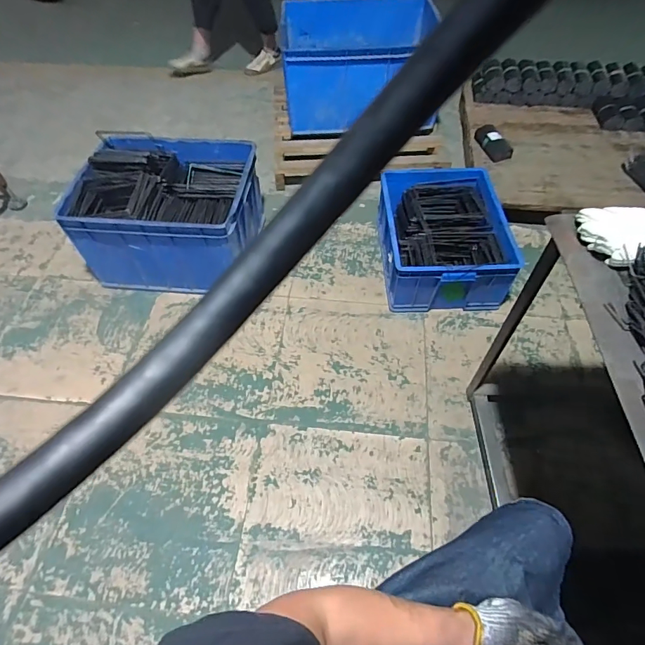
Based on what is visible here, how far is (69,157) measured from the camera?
2.006 metres

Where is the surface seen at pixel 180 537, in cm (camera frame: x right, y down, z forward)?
(-37.0, 56.1, 110.7)

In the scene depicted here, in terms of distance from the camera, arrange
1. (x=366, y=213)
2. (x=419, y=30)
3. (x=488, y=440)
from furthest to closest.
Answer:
(x=419, y=30) > (x=366, y=213) > (x=488, y=440)

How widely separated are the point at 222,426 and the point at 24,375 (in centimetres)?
69.6

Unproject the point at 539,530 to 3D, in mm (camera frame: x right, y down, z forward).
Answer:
(304, 290, 593)

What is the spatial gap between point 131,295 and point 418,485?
3.898 feet

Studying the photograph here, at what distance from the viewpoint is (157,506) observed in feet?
3.764

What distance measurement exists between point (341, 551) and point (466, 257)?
108.6cm

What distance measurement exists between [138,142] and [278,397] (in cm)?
99.0

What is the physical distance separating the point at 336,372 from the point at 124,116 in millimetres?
1884

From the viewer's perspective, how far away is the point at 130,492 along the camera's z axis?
45.89 inches

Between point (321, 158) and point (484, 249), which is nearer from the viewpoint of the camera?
point (484, 249)

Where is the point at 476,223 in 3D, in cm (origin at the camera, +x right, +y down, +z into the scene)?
(56.7, -36.5, 155.8)

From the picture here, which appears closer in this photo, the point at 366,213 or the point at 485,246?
the point at 485,246

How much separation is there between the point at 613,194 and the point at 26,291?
2.377 meters

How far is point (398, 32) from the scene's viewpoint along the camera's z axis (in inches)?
80.32

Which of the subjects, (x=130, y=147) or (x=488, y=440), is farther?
(x=130, y=147)

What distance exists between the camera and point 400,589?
0.484m

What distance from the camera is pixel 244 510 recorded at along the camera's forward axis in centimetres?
114.0

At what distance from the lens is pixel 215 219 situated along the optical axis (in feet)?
4.745

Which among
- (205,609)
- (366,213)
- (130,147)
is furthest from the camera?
(366,213)

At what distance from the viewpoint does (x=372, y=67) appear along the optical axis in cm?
181.1

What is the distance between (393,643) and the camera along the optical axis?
370 mm
